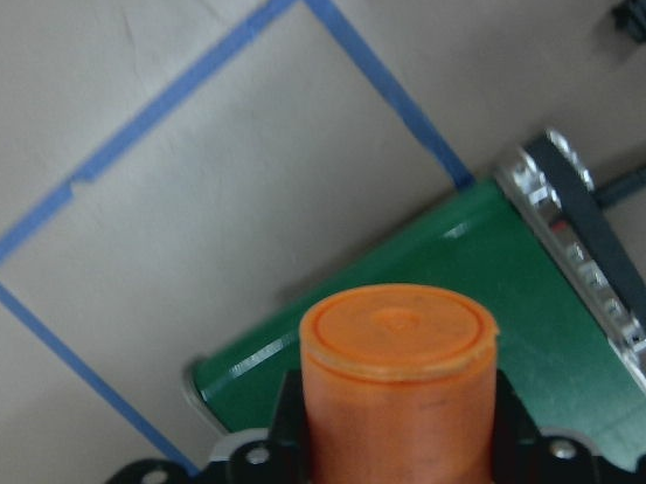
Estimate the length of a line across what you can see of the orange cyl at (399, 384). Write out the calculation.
Actual size ≈ 4.3 cm
Edges: (304, 384), (494, 384)
Size in pixels = 494 − 304 = 190 px
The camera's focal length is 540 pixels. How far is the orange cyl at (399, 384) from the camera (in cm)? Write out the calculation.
Depth = focal length × actual size ÷ size in pixels = 540 × 4.3 ÷ 190 = 12.2 cm
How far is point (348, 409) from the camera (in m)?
0.117
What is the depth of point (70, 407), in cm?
32.6
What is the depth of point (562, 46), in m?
0.242
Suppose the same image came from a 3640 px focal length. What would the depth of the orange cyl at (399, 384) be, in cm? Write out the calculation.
Depth = focal length × actual size ÷ size in pixels = 3640 × 4.3 ÷ 190 = 82.4 cm
